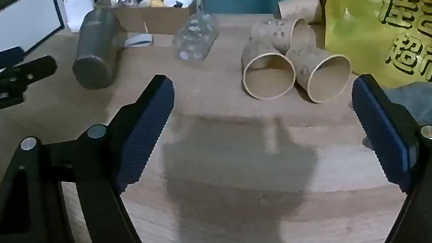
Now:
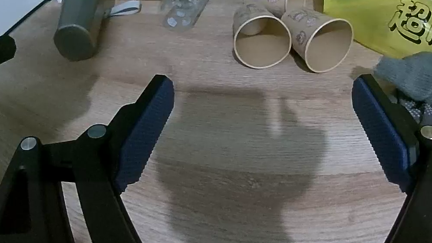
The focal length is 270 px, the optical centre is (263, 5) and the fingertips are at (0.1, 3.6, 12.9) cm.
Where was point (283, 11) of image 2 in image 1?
[287, 47]
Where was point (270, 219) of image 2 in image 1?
[278, 230]
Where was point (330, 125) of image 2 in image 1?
[331, 148]
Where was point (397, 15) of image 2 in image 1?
[392, 49]
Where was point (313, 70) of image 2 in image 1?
[315, 101]
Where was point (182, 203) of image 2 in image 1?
[198, 217]
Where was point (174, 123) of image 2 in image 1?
[187, 145]
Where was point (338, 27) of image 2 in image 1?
[337, 62]
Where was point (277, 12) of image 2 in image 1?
[282, 49]
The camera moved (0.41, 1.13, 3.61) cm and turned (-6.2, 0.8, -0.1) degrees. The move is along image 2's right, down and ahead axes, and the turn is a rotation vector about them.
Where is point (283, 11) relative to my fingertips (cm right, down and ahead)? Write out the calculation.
Match in image 1: (287, 47)
Lens distortion: small
With the camera's turn undone = (287, 47) rotated by (6.2, -0.8, 0.1) degrees = (283, 17)
Disparity in y = 17 - 11 = 6 px, too small to triangulate
Estimated depth: about 38.1 cm
Right of the camera = (x - centre x) * depth / focal length = (283 - 263) * 38.1 / 270 = 2.8 cm
Down from the camera = (y - centre y) * depth / focal length = (11 - 5) * 38.1 / 270 = 0.8 cm
Offset = (right, down, depth) - fingertips = (2.8, 0.8, 38.1) - (0.1, 3.6, 12.9) = (2.7, -2.8, 25.2) cm
Between the fingers? no
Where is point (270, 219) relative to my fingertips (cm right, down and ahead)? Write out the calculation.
Match in image 1: (278, 230)
Lens distortion: too large to triangulate
Estimated depth: about 16.7 cm
Right of the camera: about 0.6 cm
Down from the camera: about 17.3 cm
Offset = (right, down, depth) - fingertips = (0.6, 17.3, 16.7) - (0.1, 3.6, 12.9) = (0.5, 13.7, 3.8) cm
Between the fingers? no
